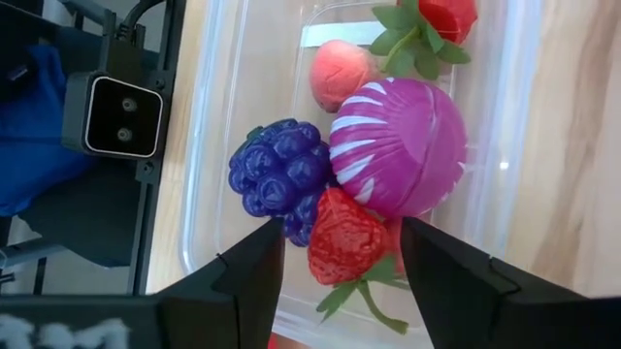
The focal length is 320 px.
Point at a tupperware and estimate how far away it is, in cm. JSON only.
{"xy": [264, 35], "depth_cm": 18.6}
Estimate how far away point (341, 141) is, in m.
0.109
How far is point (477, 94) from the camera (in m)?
0.139
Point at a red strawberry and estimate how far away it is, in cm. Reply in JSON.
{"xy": [350, 234], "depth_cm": 10.5}
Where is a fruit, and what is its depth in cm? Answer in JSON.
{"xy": [278, 164], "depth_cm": 12.3}
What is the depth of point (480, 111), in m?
0.139
